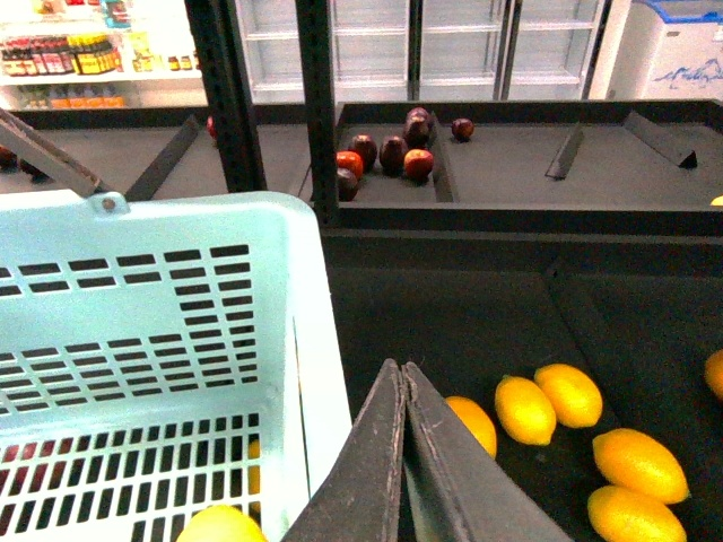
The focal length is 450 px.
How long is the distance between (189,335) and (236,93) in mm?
528

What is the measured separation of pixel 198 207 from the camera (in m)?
0.282

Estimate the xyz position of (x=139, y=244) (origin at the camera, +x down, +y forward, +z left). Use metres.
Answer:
(-0.020, 0.285, 0.142)

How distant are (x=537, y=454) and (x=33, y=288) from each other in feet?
1.727

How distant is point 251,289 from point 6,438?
0.257 m

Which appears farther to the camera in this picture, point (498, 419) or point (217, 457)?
point (498, 419)

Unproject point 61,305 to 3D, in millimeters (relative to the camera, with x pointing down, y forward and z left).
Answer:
(20, 304, 205)

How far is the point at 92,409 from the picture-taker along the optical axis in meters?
0.377

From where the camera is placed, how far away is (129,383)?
372 mm

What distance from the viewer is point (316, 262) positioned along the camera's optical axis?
24.9 centimetres

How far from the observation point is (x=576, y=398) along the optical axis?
21.19 inches

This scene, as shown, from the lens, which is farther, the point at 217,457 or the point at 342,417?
the point at 217,457

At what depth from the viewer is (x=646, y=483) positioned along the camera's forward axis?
0.455 meters

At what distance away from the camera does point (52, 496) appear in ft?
1.134

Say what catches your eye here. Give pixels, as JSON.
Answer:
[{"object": "dark tray", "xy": [475, 328]}]

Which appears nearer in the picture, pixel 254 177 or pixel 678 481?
pixel 678 481

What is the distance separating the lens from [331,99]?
0.732 metres
